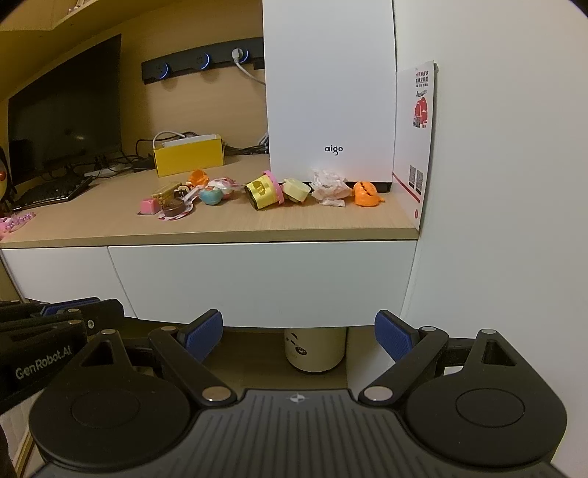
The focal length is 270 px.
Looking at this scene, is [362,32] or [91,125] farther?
[91,125]

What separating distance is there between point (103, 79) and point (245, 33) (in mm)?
432

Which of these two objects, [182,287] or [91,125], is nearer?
[182,287]

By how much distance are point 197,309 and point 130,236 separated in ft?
0.504

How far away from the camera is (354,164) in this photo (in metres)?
0.415

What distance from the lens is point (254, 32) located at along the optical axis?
1.745 ft

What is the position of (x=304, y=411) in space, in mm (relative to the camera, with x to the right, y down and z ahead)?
(1, 33, 51)

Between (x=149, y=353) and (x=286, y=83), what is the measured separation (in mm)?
398

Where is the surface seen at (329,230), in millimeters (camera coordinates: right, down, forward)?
(37, -31, 335)

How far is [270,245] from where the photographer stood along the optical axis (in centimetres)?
34.4

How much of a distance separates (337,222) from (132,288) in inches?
13.37

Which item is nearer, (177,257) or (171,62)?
(177,257)

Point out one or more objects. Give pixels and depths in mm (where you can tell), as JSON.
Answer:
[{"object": "card", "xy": [415, 136]}, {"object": "cream bin", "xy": [316, 349]}, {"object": "yellow box", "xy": [187, 158], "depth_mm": 592}, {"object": "keyboard", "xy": [48, 191]}, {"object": "monitor", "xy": [63, 103]}, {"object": "white computer case", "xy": [331, 92], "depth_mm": 354}]

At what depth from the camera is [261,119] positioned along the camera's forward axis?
0.675m

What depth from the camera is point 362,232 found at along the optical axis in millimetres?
335

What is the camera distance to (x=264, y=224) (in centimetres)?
34.9

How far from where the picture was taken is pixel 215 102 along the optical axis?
0.644 m

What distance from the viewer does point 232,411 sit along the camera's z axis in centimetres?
5.0
